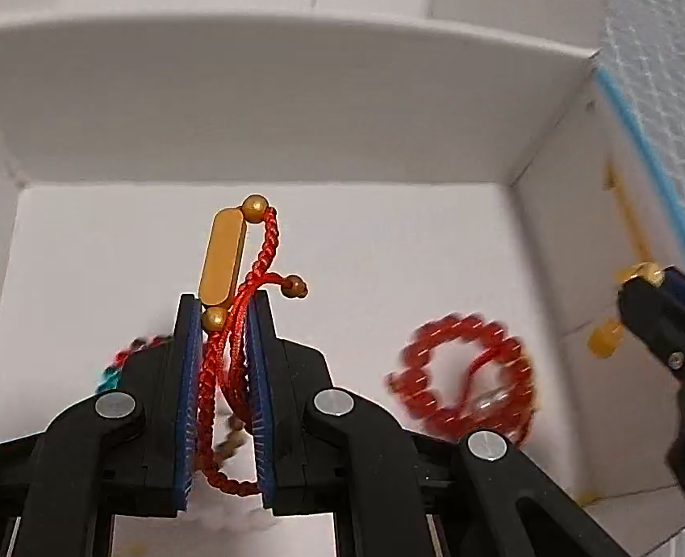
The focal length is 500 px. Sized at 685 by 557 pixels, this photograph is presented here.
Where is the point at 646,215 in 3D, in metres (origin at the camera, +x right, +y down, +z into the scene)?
(0.158, -0.023, 0.218)

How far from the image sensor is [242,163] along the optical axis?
26.3 centimetres

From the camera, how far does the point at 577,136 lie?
264 millimetres

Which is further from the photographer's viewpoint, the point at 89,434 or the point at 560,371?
the point at 560,371

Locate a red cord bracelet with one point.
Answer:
(253,261)

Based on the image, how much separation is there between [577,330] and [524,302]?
0.040 metres

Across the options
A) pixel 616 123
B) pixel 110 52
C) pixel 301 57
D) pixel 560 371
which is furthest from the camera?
pixel 560 371

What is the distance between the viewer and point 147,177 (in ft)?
0.843

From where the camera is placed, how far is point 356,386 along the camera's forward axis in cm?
24.8

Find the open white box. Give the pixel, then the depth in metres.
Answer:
(265, 84), 0.213 metres

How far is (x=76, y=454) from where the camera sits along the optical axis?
60 millimetres

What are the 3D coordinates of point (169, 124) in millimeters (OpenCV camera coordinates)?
(-84, -75, 223)

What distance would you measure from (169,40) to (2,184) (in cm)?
12.7

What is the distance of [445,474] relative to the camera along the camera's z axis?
0.075 metres

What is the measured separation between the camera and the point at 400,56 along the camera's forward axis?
0.214m

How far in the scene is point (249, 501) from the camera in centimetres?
21.2

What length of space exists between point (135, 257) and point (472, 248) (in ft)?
0.649

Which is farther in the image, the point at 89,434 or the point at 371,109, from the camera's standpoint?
the point at 371,109

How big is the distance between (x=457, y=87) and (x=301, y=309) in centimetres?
14.0
